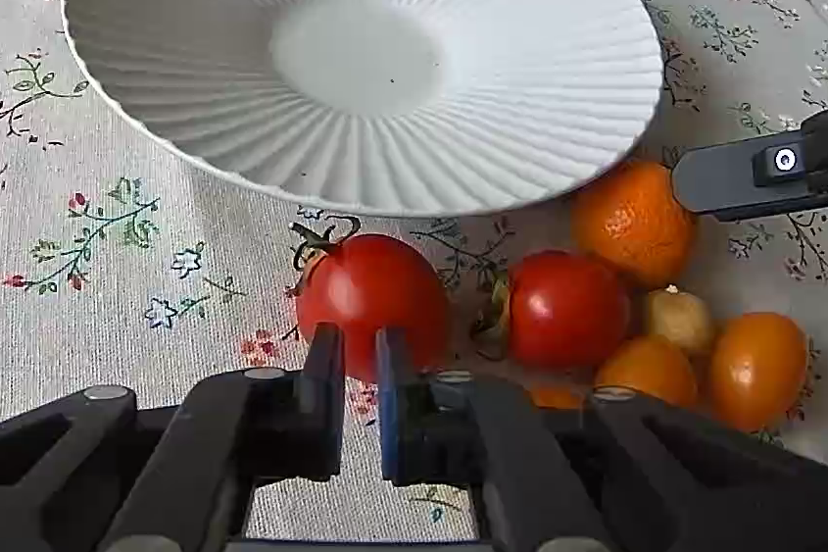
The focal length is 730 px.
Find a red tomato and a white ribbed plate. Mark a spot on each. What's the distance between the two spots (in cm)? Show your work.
Red tomato: at (373, 288), depth ≈ 16.6 cm
White ribbed plate: at (364, 33), depth ≈ 27.9 cm
Gap across the image ≈ 8.0 cm
Depth gap = 27.9 − 16.6 = 11.3 cm
Straight-line distance = √(gap across the image² + depth gap²) = √(8.0² + 11.3²) = 13.8 cm
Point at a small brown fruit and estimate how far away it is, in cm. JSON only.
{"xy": [677, 318], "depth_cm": 19.4}
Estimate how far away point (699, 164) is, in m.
0.169
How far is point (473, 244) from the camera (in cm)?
22.9
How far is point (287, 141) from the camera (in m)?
0.210
